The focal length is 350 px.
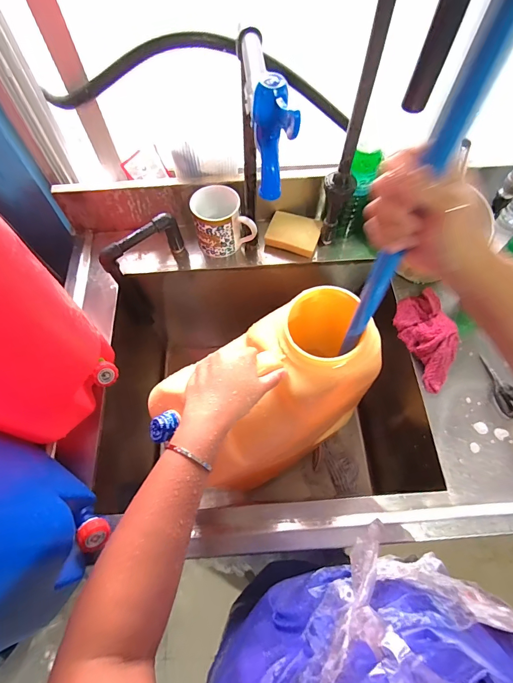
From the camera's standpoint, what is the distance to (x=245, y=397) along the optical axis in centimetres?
38.9

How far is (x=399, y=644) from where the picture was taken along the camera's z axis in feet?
0.649

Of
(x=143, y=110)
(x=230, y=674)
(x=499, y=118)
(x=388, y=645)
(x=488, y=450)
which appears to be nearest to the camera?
(x=388, y=645)

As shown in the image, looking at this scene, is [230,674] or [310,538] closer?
[230,674]

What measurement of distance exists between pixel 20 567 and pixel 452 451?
1.815 ft

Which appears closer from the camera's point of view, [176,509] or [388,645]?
[388,645]

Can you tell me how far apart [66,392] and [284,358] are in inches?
11.38

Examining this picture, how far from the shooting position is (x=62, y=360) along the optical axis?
0.418 meters

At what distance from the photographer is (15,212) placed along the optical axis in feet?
2.299

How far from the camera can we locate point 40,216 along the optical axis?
72.0 cm

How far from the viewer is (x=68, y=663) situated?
0.252 metres

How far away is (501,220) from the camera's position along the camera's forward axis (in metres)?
0.721

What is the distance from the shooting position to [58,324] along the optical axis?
38.2 centimetres

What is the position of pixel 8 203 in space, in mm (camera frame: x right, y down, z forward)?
(-485, -271, 681)

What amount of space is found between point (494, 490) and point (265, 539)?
33.8cm

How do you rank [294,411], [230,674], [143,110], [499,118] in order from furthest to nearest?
[143,110] > [499,118] > [294,411] > [230,674]

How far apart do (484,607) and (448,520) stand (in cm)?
27.1

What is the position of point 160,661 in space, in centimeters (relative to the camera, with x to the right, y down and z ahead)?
(-30.0, 100.2, 109.2)

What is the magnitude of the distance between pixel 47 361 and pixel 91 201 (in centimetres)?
40.1

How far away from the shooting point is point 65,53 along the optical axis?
22.36 inches

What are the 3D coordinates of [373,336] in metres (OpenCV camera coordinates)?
(0.151, -0.007, 0.447)

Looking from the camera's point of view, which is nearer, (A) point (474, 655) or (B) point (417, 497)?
(A) point (474, 655)

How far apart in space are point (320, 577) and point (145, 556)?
0.209 m
